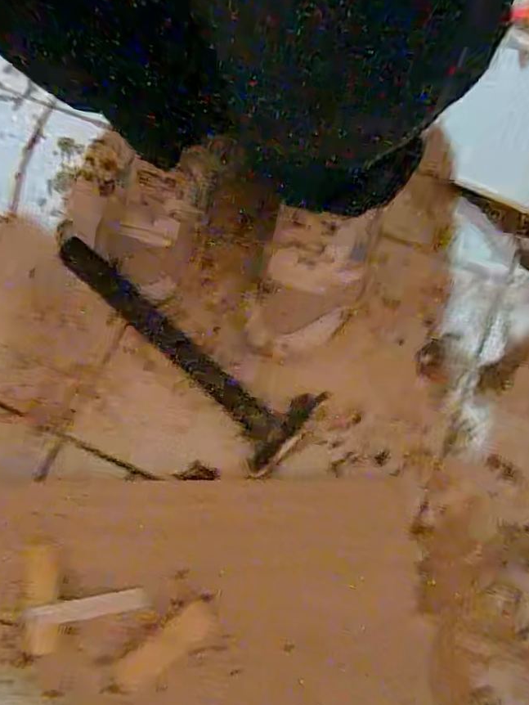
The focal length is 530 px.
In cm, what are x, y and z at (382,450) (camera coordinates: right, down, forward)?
(9.9, 8.4, 45.1)

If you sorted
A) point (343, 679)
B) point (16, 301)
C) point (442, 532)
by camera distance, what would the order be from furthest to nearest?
point (16, 301), point (442, 532), point (343, 679)

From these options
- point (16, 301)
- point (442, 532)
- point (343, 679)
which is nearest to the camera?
point (343, 679)

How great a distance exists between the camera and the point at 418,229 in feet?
1.679

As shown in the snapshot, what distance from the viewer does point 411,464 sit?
0.449 m

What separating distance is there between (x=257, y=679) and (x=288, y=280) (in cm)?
31.1

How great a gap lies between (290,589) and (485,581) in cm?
15.4

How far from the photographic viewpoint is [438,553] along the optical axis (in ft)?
1.389

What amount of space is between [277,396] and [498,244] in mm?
252

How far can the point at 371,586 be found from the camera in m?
0.413

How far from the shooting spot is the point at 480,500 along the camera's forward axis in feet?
1.441

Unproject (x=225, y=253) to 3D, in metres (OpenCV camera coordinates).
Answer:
(-0.033, -0.081, 0.447)

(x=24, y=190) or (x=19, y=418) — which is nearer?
(x=19, y=418)

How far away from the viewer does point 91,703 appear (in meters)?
0.360

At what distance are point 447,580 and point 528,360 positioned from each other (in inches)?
7.94

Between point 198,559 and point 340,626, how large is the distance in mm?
122

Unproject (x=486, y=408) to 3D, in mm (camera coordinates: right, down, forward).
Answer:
(190, 50, 465)

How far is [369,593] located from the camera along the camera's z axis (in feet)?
1.350

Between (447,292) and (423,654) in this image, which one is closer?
(423,654)

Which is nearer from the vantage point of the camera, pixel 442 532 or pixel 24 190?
pixel 442 532

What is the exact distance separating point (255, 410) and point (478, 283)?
9.34 inches

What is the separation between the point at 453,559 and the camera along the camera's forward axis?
42.2 centimetres

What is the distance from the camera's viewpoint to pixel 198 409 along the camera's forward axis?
449 millimetres
